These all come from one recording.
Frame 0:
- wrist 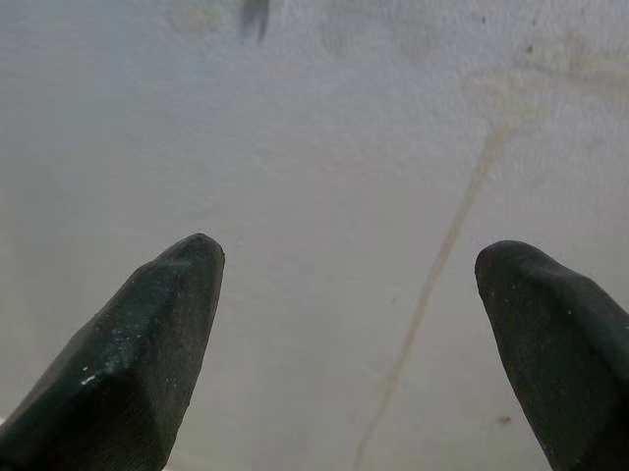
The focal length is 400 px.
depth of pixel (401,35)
0.259 meters
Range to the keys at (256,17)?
0.274 meters
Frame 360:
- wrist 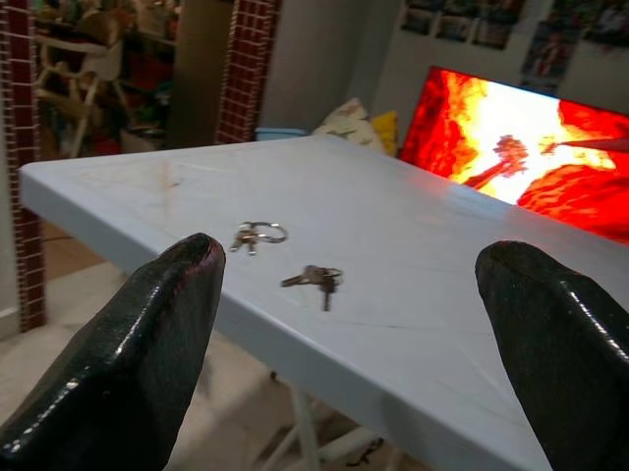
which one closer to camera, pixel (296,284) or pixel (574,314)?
pixel (574,314)
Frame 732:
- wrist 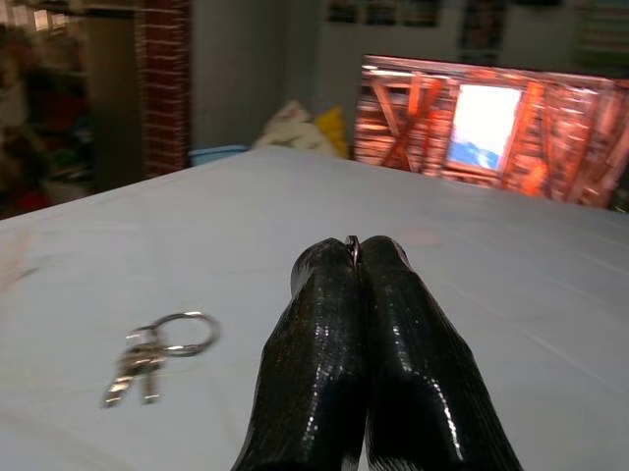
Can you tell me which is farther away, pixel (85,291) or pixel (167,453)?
pixel (85,291)
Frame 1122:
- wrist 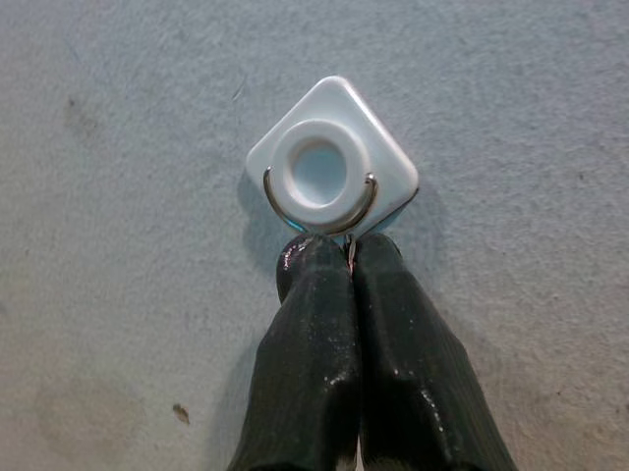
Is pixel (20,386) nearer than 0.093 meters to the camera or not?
no
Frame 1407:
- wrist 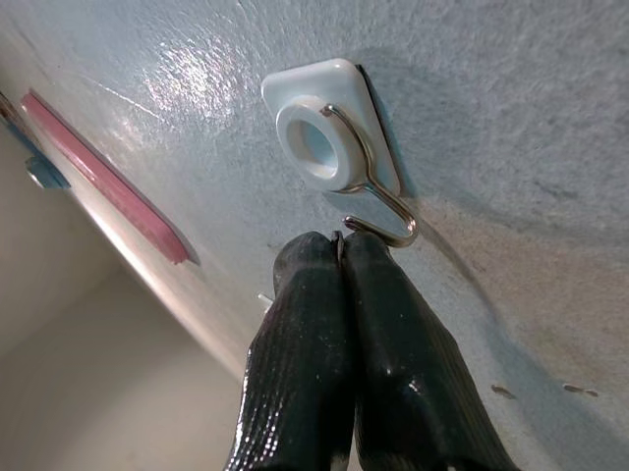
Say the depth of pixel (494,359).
0.133 meters
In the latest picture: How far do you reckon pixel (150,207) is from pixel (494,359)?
0.364 meters
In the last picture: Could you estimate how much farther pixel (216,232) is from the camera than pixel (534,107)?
0.221 meters
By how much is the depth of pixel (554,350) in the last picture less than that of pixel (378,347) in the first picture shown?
0.305 meters
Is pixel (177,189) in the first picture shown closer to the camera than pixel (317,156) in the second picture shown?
yes
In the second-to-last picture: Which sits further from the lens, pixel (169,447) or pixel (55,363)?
pixel (55,363)
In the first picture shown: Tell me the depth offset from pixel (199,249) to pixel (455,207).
0.224 meters
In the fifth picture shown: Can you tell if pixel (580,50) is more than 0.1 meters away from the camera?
no
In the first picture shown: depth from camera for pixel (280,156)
0.327 meters
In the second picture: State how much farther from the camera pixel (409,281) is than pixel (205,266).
0.319 meters
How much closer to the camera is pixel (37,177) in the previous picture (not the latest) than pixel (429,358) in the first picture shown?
0.203 meters
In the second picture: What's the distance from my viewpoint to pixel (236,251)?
0.373 meters
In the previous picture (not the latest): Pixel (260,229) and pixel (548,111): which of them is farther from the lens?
pixel (260,229)
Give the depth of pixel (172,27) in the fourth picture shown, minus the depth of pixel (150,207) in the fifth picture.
-0.269 meters
